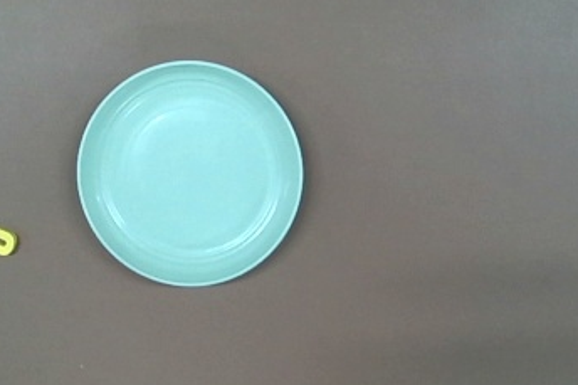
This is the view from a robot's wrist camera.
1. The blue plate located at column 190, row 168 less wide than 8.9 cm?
nope
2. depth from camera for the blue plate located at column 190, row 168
589 mm
